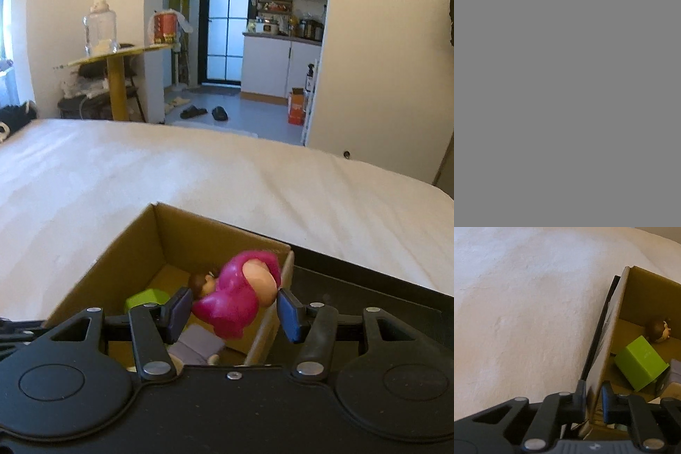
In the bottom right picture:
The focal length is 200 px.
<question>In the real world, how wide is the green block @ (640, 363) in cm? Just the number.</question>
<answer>4.4</answer>
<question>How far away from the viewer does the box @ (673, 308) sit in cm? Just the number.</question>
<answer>26.1</answer>
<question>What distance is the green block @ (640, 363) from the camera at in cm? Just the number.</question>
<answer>20.7</answer>
